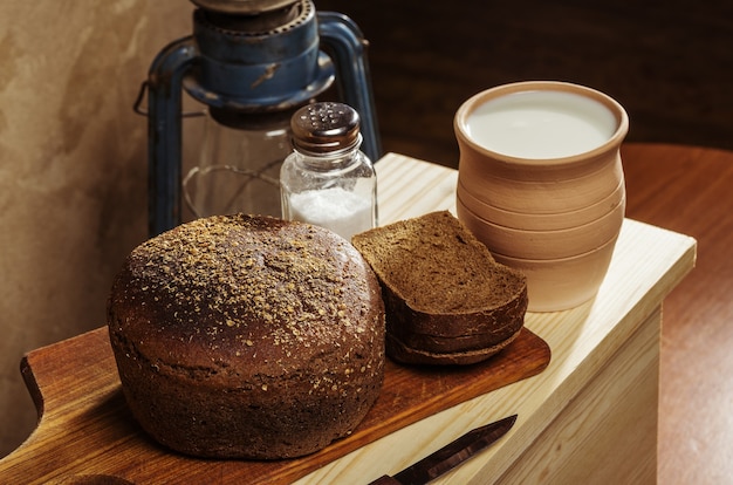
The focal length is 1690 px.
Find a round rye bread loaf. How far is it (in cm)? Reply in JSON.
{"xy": [246, 337], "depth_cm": 88.5}
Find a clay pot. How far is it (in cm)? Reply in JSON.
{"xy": [543, 189], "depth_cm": 96.7}
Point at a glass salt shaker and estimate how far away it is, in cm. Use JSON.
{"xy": [329, 171], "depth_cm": 101.4}
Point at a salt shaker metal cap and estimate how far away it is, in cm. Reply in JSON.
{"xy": [326, 128], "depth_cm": 97.7}
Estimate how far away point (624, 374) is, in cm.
106.6
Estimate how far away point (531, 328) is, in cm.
101.4
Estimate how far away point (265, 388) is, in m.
0.886
